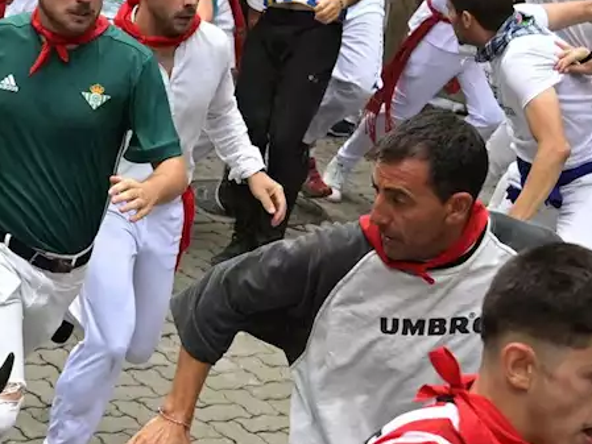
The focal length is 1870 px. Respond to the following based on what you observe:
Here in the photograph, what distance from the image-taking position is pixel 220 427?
8690 mm

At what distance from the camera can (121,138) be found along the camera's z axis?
22.7 ft

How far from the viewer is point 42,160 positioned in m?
6.72

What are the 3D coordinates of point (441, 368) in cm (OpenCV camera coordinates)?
(31, 32, 411)

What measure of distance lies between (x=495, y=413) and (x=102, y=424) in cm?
483

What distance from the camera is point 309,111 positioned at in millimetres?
10832

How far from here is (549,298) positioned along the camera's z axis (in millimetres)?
3926

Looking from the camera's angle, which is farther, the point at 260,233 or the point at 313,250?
the point at 260,233

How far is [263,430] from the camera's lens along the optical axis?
344 inches

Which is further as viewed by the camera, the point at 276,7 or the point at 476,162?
the point at 276,7

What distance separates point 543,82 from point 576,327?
15.6ft

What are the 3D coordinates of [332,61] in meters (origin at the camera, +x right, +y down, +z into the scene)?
(0.21, -0.93, 10.95)

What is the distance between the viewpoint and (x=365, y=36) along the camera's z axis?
11303 mm

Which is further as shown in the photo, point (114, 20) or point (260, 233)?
point (260, 233)

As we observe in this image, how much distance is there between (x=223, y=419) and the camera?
346 inches

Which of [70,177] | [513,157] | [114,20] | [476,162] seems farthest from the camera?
[513,157]

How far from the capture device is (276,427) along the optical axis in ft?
28.8

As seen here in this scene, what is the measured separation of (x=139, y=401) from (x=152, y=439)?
12.0 ft

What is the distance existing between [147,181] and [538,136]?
7.81 feet

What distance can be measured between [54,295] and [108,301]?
0.50m

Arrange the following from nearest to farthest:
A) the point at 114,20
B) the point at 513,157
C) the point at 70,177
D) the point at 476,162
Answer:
the point at 476,162 → the point at 70,177 → the point at 114,20 → the point at 513,157

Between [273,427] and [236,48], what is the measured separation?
9.41 feet

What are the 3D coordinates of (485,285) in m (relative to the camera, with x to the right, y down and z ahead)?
(0.54, 0.18, 5.41)
